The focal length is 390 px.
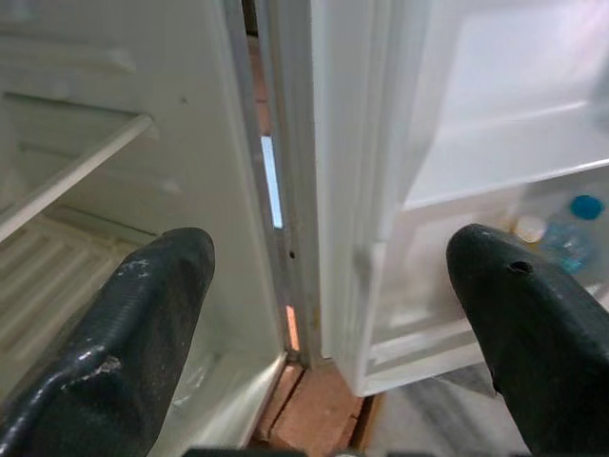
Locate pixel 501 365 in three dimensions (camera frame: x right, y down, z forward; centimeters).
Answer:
(3.9, 2.7, 7.7)

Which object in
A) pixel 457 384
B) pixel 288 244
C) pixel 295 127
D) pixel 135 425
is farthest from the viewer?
pixel 457 384

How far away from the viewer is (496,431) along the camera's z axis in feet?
2.450

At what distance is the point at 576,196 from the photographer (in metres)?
0.448

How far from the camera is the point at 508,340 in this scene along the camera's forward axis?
75 mm

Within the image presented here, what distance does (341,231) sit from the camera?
13.65 inches

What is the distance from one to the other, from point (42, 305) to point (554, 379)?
0.463m

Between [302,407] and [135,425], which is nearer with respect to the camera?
[135,425]

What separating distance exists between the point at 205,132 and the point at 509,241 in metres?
0.299

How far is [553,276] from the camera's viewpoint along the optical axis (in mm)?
68

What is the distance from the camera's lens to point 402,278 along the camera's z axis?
0.506 m

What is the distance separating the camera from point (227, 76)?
29.1 centimetres

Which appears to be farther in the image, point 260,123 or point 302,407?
point 302,407

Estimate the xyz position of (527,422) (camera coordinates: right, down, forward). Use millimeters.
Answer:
(40, 36, 71)

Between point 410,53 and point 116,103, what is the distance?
0.886 feet

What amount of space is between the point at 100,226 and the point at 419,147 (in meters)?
0.401

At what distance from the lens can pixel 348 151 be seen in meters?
0.274

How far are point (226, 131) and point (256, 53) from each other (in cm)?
7.7

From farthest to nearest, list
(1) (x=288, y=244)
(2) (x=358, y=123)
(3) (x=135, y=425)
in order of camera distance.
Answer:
(1) (x=288, y=244) → (2) (x=358, y=123) → (3) (x=135, y=425)

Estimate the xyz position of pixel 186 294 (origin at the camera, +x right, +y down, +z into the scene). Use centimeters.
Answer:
(-2.5, 1.4, 8.0)

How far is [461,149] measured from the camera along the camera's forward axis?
335 mm

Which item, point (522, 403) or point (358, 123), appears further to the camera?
point (358, 123)

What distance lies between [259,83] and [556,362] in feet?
0.891
